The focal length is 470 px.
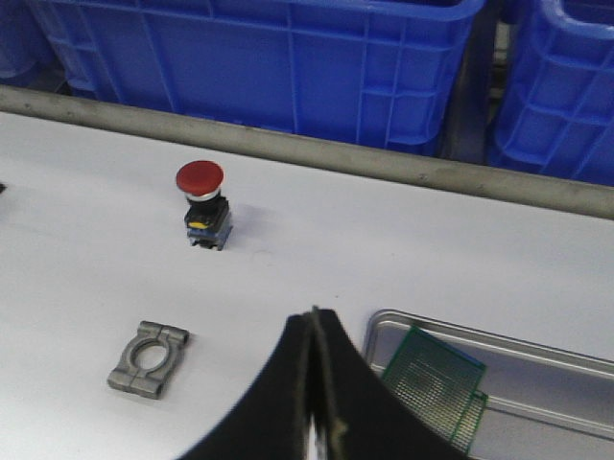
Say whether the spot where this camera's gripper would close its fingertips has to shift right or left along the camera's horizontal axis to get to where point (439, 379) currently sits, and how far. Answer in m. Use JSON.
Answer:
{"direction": "right", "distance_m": 0.091}

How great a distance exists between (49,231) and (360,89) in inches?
12.18

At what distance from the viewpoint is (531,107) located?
382 mm

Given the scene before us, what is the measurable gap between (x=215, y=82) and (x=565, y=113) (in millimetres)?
312

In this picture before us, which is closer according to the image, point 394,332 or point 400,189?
point 394,332

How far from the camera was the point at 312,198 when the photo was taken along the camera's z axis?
1.511ft

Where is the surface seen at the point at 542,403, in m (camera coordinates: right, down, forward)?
(0.158, 0.125, 0.322)

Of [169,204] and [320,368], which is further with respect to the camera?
[169,204]

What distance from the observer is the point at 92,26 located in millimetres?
451

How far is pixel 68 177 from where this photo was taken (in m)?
0.483

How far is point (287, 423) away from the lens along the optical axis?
7.0cm

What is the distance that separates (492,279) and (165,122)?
0.369 meters

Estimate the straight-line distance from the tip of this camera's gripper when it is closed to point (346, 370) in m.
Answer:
0.033

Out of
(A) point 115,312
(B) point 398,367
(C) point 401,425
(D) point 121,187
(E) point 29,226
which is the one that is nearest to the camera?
(C) point 401,425

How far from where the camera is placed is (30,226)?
43.8 cm

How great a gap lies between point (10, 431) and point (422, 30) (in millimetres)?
399

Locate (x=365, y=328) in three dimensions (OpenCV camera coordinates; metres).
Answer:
(0.042, 0.084, 0.366)

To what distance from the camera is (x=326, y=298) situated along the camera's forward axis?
0.385 m

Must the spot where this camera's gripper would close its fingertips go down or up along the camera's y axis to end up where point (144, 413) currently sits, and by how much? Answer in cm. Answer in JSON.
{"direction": "down", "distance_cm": 10.0}

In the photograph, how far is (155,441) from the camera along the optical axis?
31.1cm

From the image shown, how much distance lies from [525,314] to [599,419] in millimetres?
85

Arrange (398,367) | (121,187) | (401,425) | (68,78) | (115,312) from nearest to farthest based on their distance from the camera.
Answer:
(401,425), (398,367), (115,312), (121,187), (68,78)

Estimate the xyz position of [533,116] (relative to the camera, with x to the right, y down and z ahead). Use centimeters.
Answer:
(18.3, -8.5, 39.0)

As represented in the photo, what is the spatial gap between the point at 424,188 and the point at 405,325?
15.9cm

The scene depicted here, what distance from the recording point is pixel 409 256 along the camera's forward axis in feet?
1.353

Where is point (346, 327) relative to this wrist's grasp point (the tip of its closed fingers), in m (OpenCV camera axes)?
(0.028, 0.052, 0.251)

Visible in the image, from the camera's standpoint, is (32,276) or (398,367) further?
(32,276)
